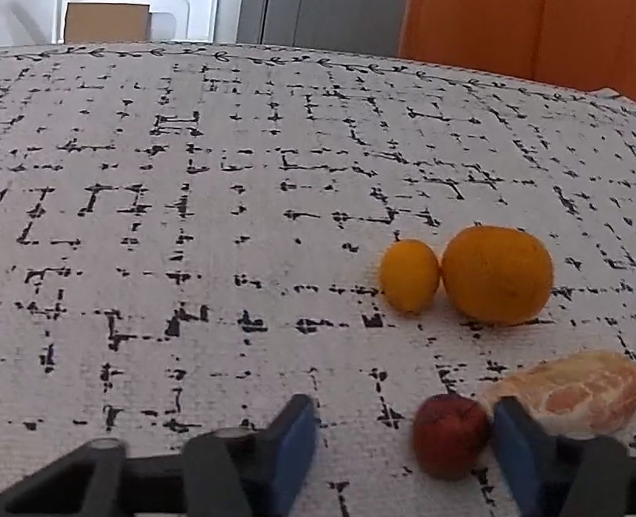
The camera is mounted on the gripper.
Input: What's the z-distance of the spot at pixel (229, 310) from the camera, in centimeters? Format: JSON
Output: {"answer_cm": 20.0}
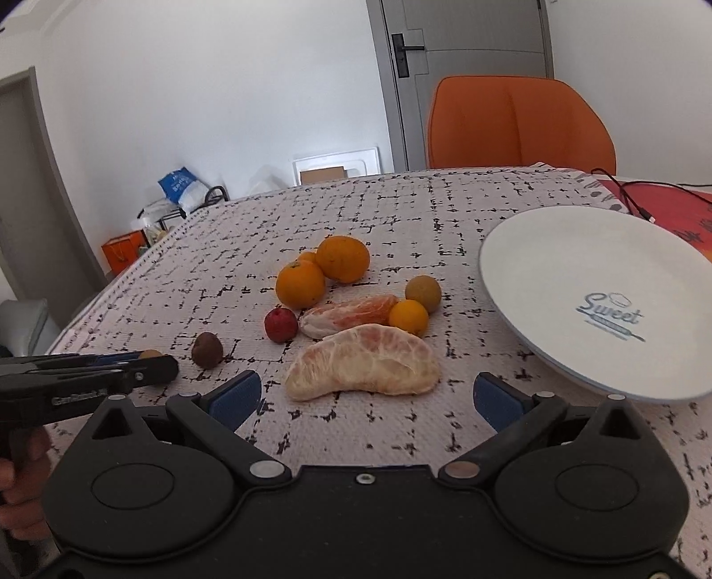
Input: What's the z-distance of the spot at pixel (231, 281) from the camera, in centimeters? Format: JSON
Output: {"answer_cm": 30.0}
